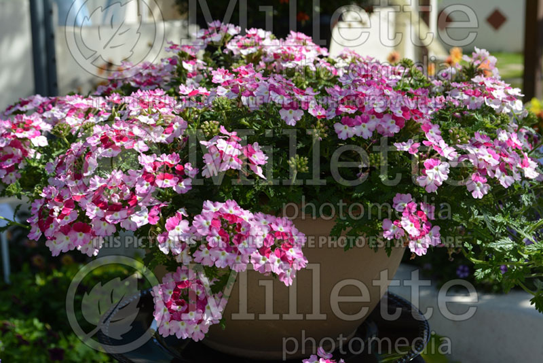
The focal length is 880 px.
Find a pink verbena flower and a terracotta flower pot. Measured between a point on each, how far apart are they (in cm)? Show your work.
Pink verbena flower: pixel (186, 304), depth: about 91.5 cm
Terracotta flower pot: pixel (307, 302), depth: about 100.8 cm
Gap across the image: about 13.1 cm
Depth gap = 100.8 - 91.5 = 9.3 cm
Total distance = sqrt(gap across the image^2 + depth gap^2) = sqrt(13.1^2 + 9.3^2) = 16.1 cm
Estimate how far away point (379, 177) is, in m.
0.950
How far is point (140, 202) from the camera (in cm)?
91.6
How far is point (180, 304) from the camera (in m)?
0.914
